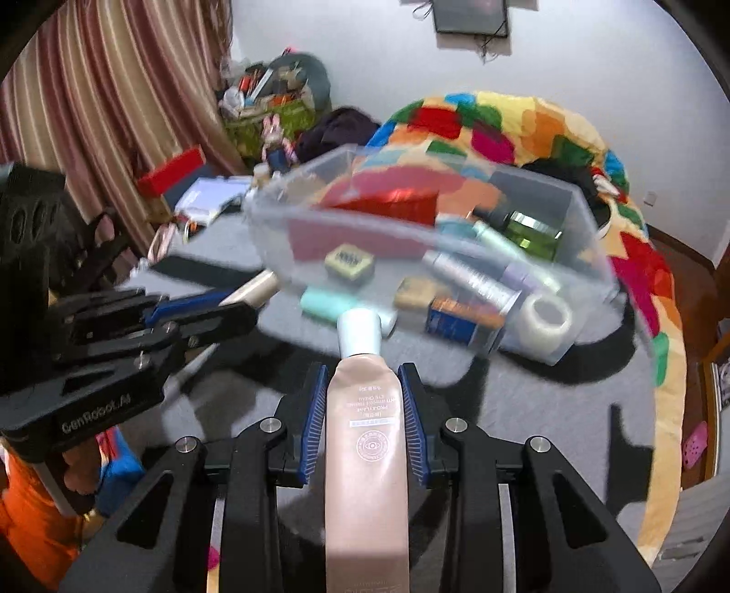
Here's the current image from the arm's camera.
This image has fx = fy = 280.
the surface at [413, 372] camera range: 108 millimetres
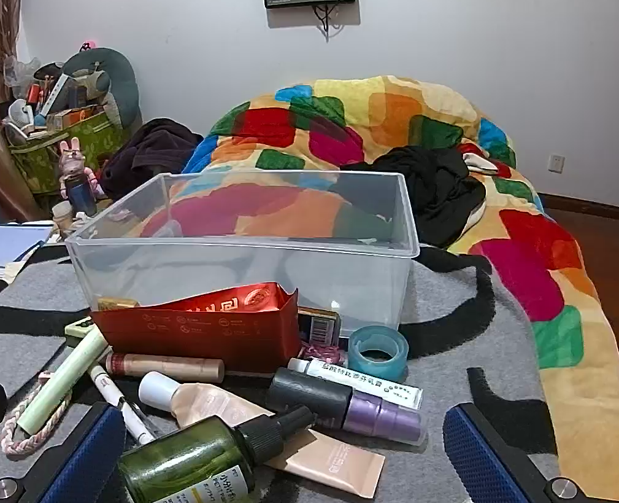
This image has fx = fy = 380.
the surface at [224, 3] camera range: 1491 millimetres
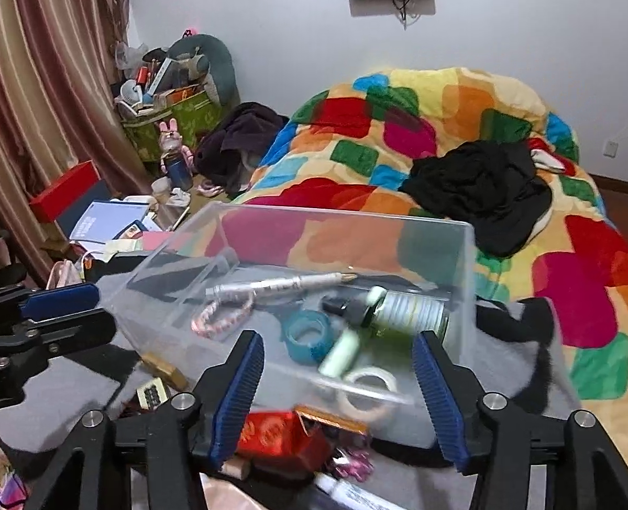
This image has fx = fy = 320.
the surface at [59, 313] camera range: 160 millimetres
